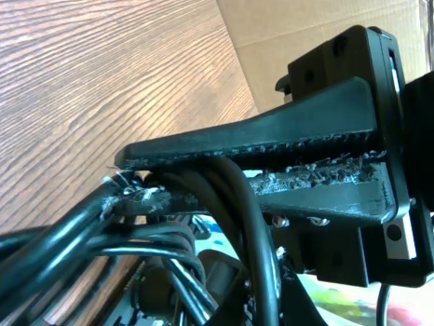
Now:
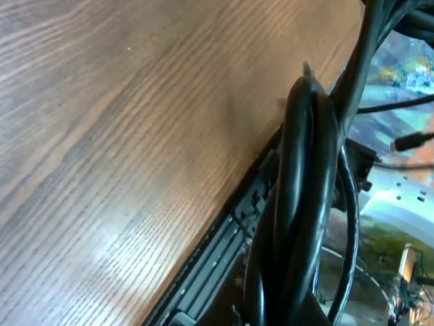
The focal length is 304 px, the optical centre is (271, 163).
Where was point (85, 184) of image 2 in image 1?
out of view
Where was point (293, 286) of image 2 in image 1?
on the gripper
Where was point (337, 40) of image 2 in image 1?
hidden
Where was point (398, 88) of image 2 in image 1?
hidden
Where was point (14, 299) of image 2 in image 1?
out of view
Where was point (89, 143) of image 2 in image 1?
out of view
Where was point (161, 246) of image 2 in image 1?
out of view
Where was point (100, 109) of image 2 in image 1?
out of view
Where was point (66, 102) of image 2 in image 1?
out of view
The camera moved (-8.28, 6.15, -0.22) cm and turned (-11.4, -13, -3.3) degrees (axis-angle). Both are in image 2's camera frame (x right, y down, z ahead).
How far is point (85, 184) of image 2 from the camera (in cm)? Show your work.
Match in image 1: out of view, so can't triangulate
Depth by eye ≈ 28.1 cm
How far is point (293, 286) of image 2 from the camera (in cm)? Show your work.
Match in image 1: it moves with the camera, so can't triangulate
Depth by eye ≈ 7.3 cm
